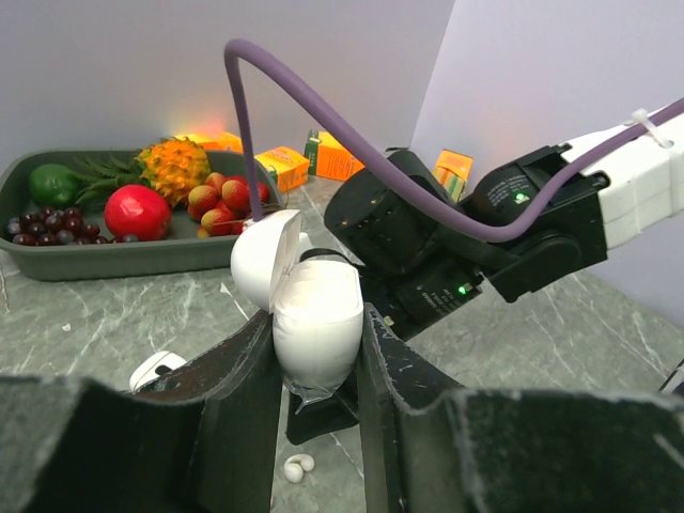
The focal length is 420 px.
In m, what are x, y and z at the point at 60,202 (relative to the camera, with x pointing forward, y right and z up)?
(0.556, -0.376, 0.076)

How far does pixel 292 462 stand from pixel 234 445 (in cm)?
34.6

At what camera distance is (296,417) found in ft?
1.120

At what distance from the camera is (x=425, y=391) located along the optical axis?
71mm

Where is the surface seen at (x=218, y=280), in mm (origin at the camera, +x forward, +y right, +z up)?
(554, -162, -28)

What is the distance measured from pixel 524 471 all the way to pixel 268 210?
584 mm

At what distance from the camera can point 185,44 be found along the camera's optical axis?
25.84 inches

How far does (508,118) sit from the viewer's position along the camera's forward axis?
0.856 meters

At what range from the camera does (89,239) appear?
50.3 cm

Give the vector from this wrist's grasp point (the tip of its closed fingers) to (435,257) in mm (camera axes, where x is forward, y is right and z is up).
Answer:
(127, 68, 19)

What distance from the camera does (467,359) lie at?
52.7 cm

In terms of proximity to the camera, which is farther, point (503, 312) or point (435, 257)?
point (503, 312)

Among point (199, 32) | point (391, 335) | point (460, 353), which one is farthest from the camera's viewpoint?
point (199, 32)

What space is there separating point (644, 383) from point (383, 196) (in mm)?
536

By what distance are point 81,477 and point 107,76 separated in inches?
28.90

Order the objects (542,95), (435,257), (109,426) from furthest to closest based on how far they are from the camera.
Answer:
(542,95), (435,257), (109,426)

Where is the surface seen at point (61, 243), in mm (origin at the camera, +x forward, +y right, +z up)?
(489, -329, 19)

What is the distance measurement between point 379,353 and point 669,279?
0.818 meters

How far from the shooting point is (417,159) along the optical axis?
0.255 metres

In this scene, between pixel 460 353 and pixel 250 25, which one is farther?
pixel 250 25

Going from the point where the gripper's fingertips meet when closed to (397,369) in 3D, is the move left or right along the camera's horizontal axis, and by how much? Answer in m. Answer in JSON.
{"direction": "right", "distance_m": 0.017}

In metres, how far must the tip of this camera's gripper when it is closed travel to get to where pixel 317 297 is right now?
0.040

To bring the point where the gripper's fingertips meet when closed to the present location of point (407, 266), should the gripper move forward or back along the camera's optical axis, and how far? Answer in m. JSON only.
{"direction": "forward", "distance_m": 0.115}

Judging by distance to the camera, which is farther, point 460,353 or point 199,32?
point 199,32

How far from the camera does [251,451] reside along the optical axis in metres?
0.084

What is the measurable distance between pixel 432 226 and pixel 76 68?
60.5 centimetres

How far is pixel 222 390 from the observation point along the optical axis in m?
0.071
